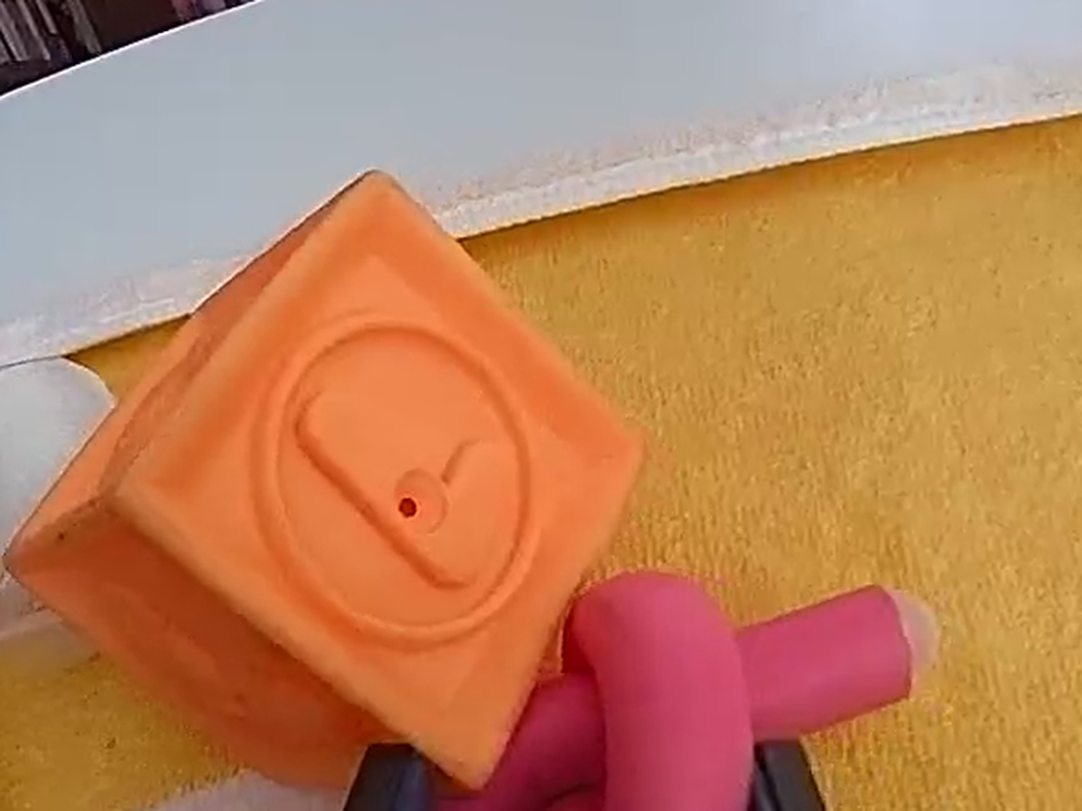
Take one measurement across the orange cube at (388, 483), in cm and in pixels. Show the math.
Physical span ≈ 6.2 cm
Opposite edges: (195, 722), (522, 319)
Span in pixels = √((522 − 195)² + (722 − 319)²) = 519 px
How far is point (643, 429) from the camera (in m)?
0.191
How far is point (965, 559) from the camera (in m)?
0.161
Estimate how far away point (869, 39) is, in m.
0.270
